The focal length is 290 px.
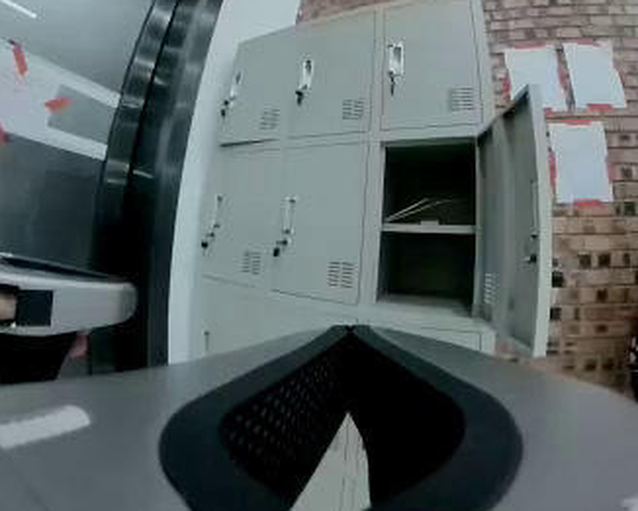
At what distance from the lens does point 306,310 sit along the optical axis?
81.2 cm

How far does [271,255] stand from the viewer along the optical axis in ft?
2.861

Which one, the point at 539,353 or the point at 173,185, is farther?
the point at 173,185

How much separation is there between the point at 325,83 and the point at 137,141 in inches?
28.16

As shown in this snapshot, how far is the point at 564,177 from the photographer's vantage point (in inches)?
31.05

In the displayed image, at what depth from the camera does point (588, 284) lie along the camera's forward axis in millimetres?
770

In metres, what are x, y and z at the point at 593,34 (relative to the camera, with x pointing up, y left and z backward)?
(0.813, -1.084, -0.649)

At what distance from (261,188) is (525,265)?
0.737 metres

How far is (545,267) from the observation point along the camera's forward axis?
35.4 cm

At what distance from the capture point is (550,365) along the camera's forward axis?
0.837m

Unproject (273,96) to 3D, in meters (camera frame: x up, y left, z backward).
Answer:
(0.514, 0.164, -0.882)

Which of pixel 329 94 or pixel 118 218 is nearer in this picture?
pixel 329 94

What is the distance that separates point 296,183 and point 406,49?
0.497 m

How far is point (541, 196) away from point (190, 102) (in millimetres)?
1044

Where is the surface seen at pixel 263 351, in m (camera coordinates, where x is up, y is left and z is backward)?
(-0.032, 0.018, -0.100)

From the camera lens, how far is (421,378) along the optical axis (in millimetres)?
78

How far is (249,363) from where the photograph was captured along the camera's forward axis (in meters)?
0.090

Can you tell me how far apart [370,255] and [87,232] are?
3.020ft

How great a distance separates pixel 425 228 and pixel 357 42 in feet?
1.971

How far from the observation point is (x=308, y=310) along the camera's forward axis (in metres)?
0.810

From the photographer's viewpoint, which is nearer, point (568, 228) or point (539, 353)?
point (539, 353)
